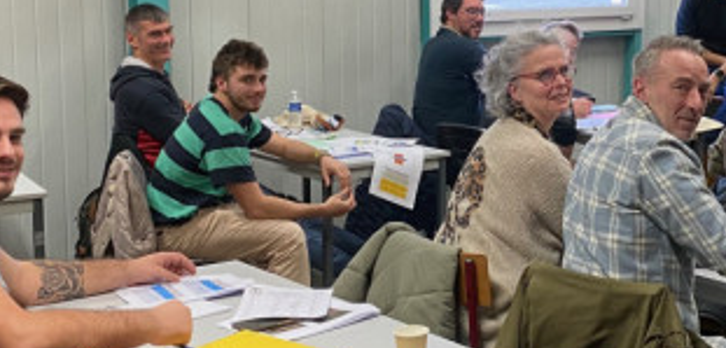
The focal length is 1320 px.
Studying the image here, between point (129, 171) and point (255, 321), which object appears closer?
point (255, 321)

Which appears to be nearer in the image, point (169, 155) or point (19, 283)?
point (19, 283)

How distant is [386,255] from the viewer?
10.6 feet

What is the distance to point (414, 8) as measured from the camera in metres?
7.30

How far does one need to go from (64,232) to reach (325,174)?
2.10 meters

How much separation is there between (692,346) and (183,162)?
2.03 meters

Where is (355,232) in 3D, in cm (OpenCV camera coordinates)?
(-3, 24, 539)

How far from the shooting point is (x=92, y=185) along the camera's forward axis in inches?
254

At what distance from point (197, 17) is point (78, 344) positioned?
4294 mm

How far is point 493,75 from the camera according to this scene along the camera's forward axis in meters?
3.63

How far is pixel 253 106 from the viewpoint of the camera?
428 centimetres

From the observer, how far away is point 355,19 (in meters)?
7.08

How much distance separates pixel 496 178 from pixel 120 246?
137 cm

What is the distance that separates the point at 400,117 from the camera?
6096 mm

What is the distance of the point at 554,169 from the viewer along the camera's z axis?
329 centimetres

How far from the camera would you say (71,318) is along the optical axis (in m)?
2.42

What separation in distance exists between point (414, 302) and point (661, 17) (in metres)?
5.61

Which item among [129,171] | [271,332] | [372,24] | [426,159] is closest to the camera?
[271,332]

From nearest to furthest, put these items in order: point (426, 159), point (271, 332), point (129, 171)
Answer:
1. point (271, 332)
2. point (129, 171)
3. point (426, 159)

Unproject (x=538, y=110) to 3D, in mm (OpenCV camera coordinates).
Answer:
(464, -167, 3469)

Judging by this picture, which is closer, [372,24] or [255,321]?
[255,321]

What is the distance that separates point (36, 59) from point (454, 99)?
192 cm

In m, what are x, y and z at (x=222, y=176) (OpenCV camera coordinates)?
(-0.44, 0.01, 4.22)
